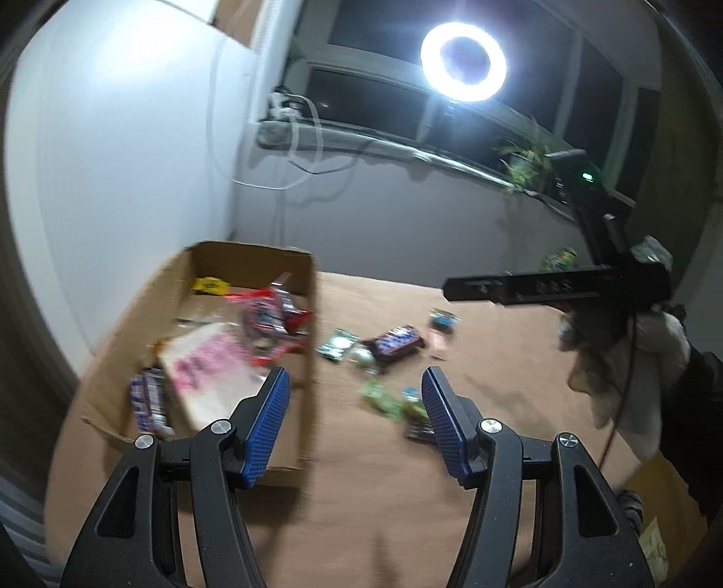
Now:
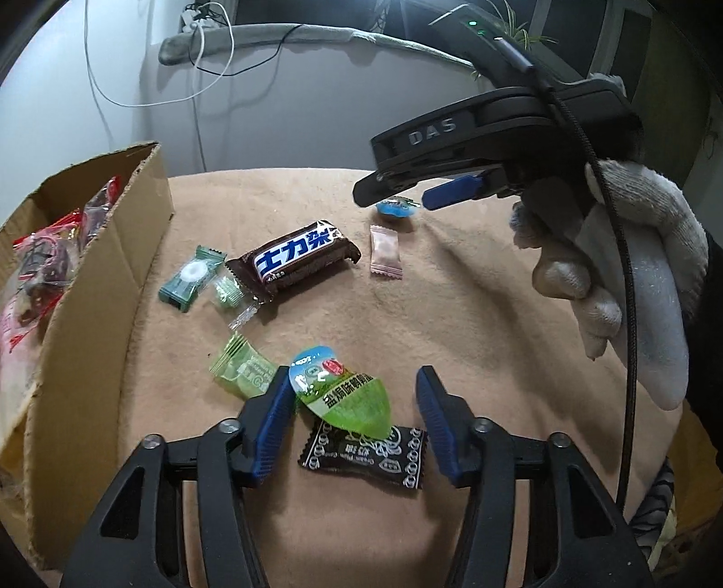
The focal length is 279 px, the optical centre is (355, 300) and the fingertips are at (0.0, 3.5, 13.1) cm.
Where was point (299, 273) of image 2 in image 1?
[400, 353]
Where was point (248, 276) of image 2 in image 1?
[373, 351]
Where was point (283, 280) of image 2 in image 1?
[393, 356]
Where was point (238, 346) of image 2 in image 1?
[375, 384]
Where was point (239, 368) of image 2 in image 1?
[377, 394]
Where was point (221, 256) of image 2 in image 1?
[354, 337]
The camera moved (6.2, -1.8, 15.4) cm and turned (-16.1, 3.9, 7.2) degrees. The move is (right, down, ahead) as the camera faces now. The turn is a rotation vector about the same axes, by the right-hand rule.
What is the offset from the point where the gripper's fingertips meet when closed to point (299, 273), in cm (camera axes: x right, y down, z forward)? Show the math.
Same point in image 1: (400, 353)
Lens distortion: small
Corrected for the turn = (400, 353) rotated by (16.1, -3.9, -7.2) degrees = (382, 269)
Parallax in x = 382 - 299 = 83 px
Pixels from centre = 382 - 355 = 27 px
Depth = (focal length * move right - pixels from centre * move ahead) / parallax = (279 * 6.2 - 27 * 15.4) / 83 = (1729.8 - 415.8) / 83 = 1314 / 83 = 15.8 cm
Right of the camera = (x - centre x) * depth / focal length = (299 - 355) * 15.8 / 279 = -3.2 cm
Down from the camera = (y - centre y) * depth / focal length = (273 - 300) * 15.8 / 279 = -1.5 cm
Offset = (right, down, depth) - fingertips = (-3.2, -1.5, 15.8) - (0.0, 3.5, 13.1) = (-3.2, -5.0, 2.7) cm
Between the fingers? no
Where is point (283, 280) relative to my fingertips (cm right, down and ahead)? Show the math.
Same point in image 1: (393, 356)
Lens distortion: small
Corrected for the turn = (393, 356) rotated by (16.1, -3.9, -7.2) degrees = (375, 273)
Parallax in x = 375 - 283 = 92 px
Pixels from centre = 375 - 355 = 20 px
Depth = (focal length * move right - pixels from centre * move ahead) / parallax = (279 * 6.2 - 20 * 15.4) / 92 = (1729.8 - 308) / 92 = 1421.8 / 92 = 15.5 cm
Right of the camera = (x - centre x) * depth / focal length = (283 - 355) * 15.5 / 279 = -4.0 cm
Down from the camera = (y - centre y) * depth / focal length = (280 - 300) * 15.5 / 279 = -1.1 cm
Offset = (right, down, depth) - fingertips = (-4.0, -1.1, 15.5) - (0.0, 3.5, 13.1) = (-4.0, -4.6, 2.4) cm
Between the fingers? no
